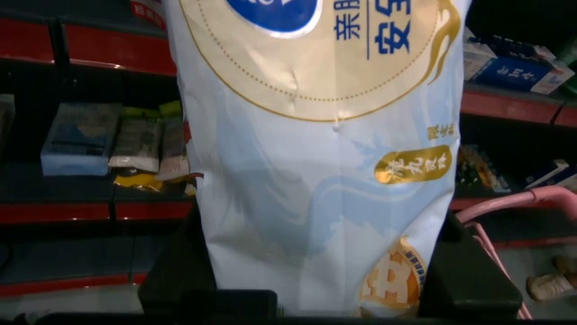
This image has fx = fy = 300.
Comparing pixel column 45, row 218 and pixel column 133, row 41, the smaller distance from the camera belongs to pixel column 133, row 41.
From where the picture was taken, pixel column 530, row 249 is about 1.54 metres away.
The range from the camera to pixel column 517, row 43 is 0.56 metres.
